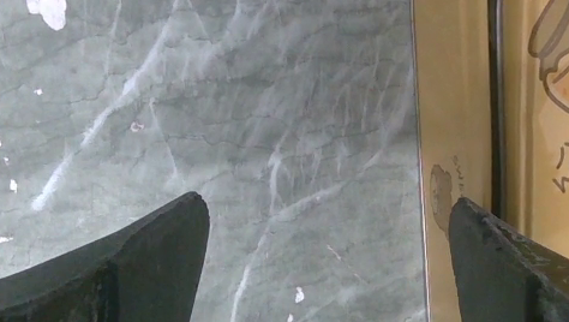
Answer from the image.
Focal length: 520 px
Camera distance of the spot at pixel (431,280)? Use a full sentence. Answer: The distance between the lens and the spot at pixel (431,280) is 8.1 in.
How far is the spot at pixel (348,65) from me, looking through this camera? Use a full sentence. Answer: From the look of it, the spot at pixel (348,65) is 7.3 in from the camera.
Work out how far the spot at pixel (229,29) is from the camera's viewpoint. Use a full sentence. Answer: The distance from the camera to the spot at pixel (229,29) comes out to 7.1 in.
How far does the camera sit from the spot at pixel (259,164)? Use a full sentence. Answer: In this image, the depth of the spot at pixel (259,164) is roughly 7.6 in.
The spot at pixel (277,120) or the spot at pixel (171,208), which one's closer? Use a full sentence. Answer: Looking at the spot at pixel (171,208) and the spot at pixel (277,120), what sits nearer the lens is the spot at pixel (171,208).
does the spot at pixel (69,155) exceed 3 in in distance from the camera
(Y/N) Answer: Y.
